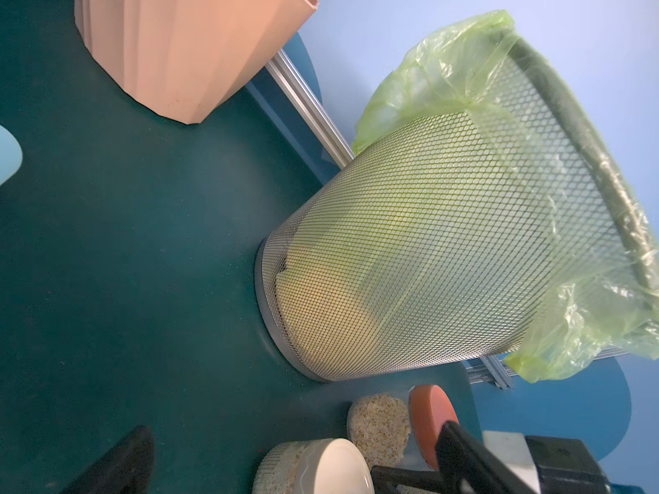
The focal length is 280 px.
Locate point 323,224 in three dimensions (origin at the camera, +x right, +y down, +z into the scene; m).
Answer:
(-0.007, -0.018, 0.270)

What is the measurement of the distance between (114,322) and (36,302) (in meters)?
0.046

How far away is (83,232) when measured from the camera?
0.629 feet

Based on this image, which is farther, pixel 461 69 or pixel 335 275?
pixel 335 275

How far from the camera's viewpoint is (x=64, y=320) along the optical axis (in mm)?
162

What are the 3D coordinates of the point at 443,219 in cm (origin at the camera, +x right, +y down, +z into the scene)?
(7.6, -1.6, 20.6)

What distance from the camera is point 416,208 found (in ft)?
0.708

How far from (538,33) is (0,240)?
0.624 metres

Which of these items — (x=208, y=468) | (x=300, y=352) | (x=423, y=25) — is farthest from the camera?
(x=423, y=25)

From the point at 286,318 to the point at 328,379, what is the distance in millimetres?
90

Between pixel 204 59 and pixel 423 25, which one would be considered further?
pixel 423 25

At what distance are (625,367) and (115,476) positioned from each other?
963 millimetres

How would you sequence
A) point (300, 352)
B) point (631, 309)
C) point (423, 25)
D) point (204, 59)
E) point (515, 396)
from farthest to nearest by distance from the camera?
1. point (515, 396)
2. point (423, 25)
3. point (300, 352)
4. point (204, 59)
5. point (631, 309)

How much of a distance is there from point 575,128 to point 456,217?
2.62 inches

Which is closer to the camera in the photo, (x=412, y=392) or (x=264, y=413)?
(x=264, y=413)

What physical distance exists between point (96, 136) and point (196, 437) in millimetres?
250

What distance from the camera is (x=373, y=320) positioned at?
9.97 inches

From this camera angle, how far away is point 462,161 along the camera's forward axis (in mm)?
196

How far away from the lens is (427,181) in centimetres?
21.1

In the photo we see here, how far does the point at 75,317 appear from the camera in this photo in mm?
167

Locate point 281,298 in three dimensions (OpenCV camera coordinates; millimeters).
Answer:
(-53, 52, 294)

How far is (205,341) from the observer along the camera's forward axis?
23.5cm

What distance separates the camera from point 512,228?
183mm
